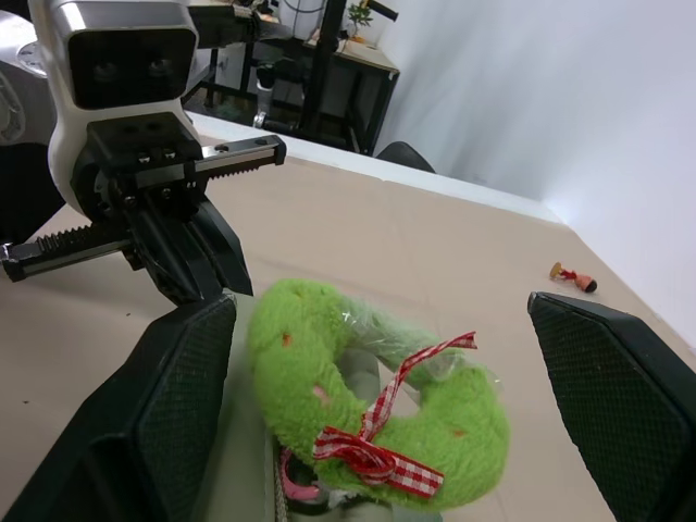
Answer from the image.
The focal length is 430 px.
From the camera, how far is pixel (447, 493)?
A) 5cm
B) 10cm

B

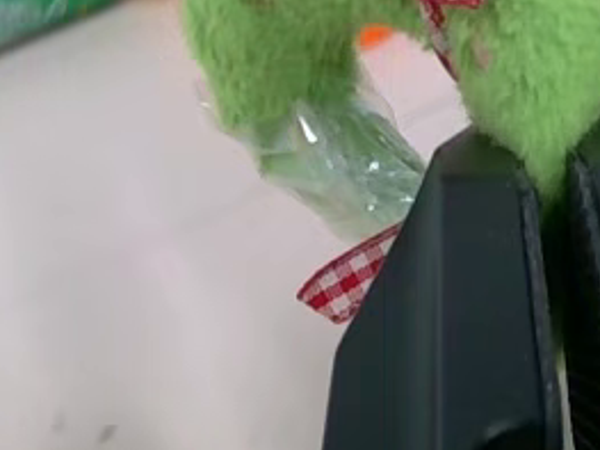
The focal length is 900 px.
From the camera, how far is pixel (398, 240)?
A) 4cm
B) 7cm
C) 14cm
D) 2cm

B

